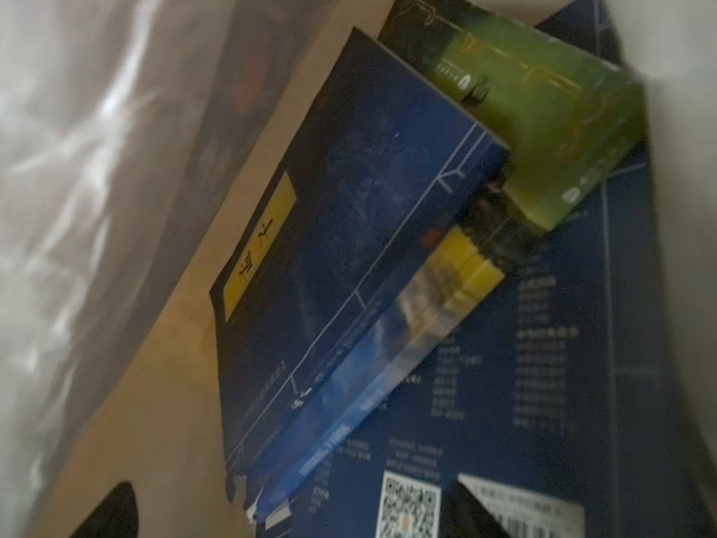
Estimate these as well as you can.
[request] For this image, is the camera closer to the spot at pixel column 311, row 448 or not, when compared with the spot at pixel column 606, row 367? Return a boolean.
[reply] false
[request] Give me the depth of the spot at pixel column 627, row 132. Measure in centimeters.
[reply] 12.4 cm
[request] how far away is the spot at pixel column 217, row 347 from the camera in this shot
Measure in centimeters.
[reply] 25.4 cm
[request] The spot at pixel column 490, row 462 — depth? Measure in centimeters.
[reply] 12.9 cm
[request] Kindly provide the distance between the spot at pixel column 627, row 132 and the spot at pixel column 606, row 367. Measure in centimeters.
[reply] 5.7 cm
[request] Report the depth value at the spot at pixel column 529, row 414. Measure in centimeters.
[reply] 12.5 cm
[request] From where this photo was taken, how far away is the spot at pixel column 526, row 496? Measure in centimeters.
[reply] 11.9 cm
